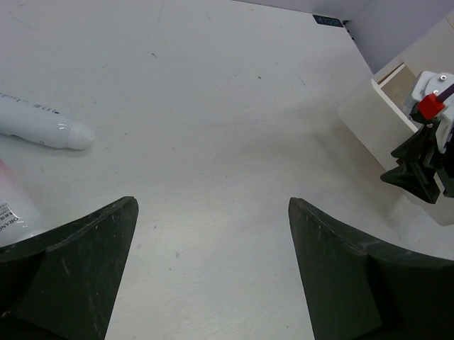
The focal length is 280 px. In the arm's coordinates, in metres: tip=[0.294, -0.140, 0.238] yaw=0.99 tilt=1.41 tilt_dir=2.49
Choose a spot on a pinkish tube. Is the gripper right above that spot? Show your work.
Pinkish tube: at (10, 212)
Where the gripper would land: (143, 270)
Error right in the image ~ -0.138 m
Error up in the image ~ 0.036 m
Image right, in the arm's axes = (cos(yaw), sin(yaw)) = (cos(0.99), sin(0.99)) = (0.549, 0.836)
Image up, in the arm's axes = (-sin(yaw), cos(yaw)) = (-0.836, 0.549)
Move = error right * image right + error up * image up = -0.138 * (0.549, 0.836) + 0.036 * (-0.836, 0.549) = (-0.106, -0.096) m
Target = tip + move = (0.294, -0.140) + (-0.106, -0.096) = (0.188, -0.236) m
Distance to move = sqrt((-0.106)**2 + (-0.096)**2) = 0.143 m
Lined up (within 0.02 m)? 0.143 >= 0.02, so no
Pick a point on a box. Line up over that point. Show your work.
Box: at (377, 113)
Where the gripper would land: (143, 270)
Error right in the image ~ 0.288 m
Error up in the image ~ 0.220 m
Image right, in the arm's axes = (cos(yaw), sin(yaw)) = (cos(0.99), sin(0.99)) = (0.549, 0.836)
Image up, in the arm's axes = (-sin(yaw), cos(yaw)) = (-0.836, 0.549)
Move = error right * image right + error up * image up = 0.288 * (0.549, 0.836) + 0.220 * (-0.836, 0.549) = (-0.026, 0.362) m
Target = tip + move = (0.294, -0.140) + (-0.026, 0.362) = (0.268, 0.222) m
Distance to move = sqrt((-0.026)**2 + 0.362**2) = 0.363 m
Lined up before moving (within 0.02 m)? 0.363 >= 0.02, so no
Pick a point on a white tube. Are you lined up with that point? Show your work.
White tube: at (40, 124)
Where the gripper would land: (143, 270)
Error right in the image ~ -0.143 m
Error up in the image ~ 0.143 m
Image right, in the arm's axes = (cos(yaw), sin(yaw)) = (cos(0.99), sin(0.99)) = (0.549, 0.836)
Image up, in the arm's axes = (-sin(yaw), cos(yaw)) = (-0.836, 0.549)
Move = error right * image right + error up * image up = -0.143 * (0.549, 0.836) + 0.143 * (-0.836, 0.549) = (-0.198, -0.041) m
Target = tip + move = (0.294, -0.140) + (-0.198, -0.041) = (0.096, -0.181) m
Distance to move = sqrt((-0.198)**2 + (-0.041)**2) = 0.202 m
Lined up (within 0.02 m)? 0.202 >= 0.02, so no
